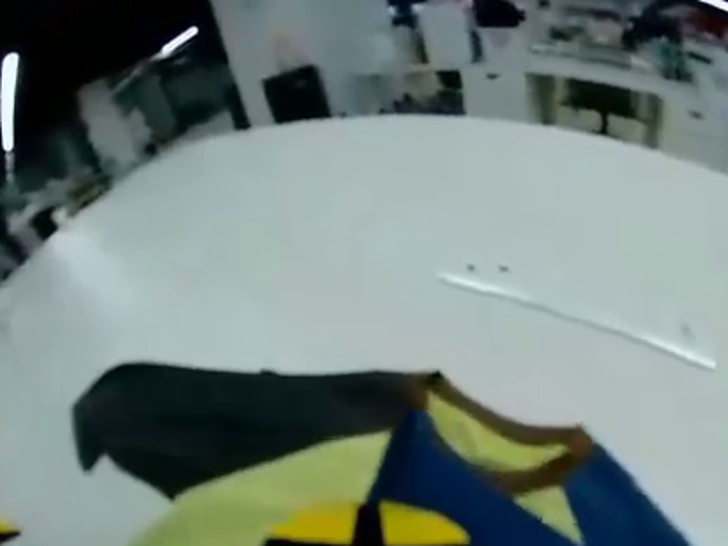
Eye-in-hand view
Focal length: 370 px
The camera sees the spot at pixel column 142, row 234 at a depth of 28.1in.
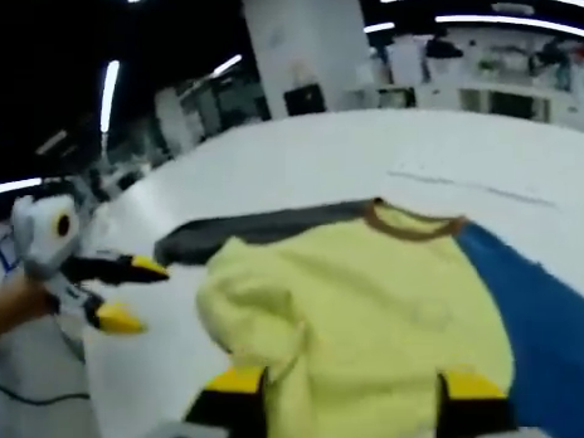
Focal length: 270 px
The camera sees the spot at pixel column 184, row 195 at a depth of 28.6in.
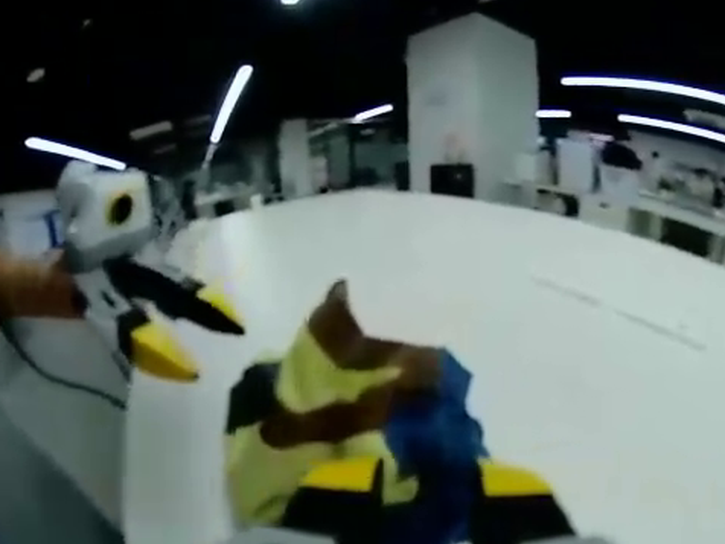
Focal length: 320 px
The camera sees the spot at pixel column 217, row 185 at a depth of 194.9in.
